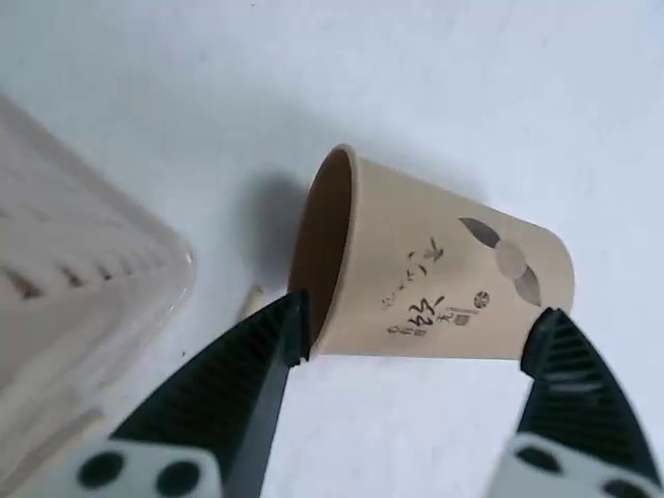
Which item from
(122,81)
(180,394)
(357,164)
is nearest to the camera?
(180,394)

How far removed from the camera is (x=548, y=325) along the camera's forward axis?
0.374ft

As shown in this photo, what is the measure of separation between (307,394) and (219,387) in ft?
0.358

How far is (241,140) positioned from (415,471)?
160mm

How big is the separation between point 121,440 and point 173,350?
11.5 cm

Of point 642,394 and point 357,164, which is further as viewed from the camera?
point 642,394

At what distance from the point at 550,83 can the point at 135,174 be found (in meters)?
0.185

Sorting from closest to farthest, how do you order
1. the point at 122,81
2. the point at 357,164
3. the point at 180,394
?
the point at 180,394 < the point at 357,164 < the point at 122,81

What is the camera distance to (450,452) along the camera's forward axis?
0.207 m

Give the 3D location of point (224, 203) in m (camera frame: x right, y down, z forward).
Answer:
(-0.049, -0.019, 0.194)

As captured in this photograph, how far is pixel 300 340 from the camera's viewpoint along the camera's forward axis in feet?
0.419

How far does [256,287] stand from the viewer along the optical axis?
0.642 ft

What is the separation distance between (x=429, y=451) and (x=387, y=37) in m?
0.181

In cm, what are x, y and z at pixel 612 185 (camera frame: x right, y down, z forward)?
(12.4, -3.0, 21.7)

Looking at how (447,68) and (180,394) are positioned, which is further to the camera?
(447,68)

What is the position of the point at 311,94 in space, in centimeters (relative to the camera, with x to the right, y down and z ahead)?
(-1.3, -6.5, 19.8)

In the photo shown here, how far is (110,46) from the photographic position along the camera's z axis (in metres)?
0.187

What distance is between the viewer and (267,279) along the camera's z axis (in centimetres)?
19.6

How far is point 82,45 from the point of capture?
0.186 m

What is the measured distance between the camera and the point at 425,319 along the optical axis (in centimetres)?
14.2

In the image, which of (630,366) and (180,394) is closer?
(180,394)

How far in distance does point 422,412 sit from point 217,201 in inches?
4.97

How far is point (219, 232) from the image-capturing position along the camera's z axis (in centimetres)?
19.3
